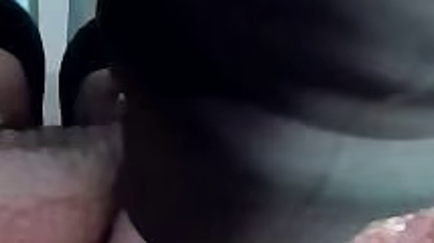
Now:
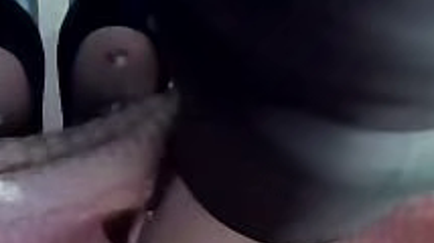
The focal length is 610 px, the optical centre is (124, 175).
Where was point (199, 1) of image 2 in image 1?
on the gripper
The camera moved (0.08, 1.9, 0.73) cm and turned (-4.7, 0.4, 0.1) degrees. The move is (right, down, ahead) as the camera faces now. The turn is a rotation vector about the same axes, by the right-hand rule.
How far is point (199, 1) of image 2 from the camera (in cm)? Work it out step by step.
Match in image 1: it moves with the camera, so can't triangulate
Depth by eye ≈ 6.8 cm
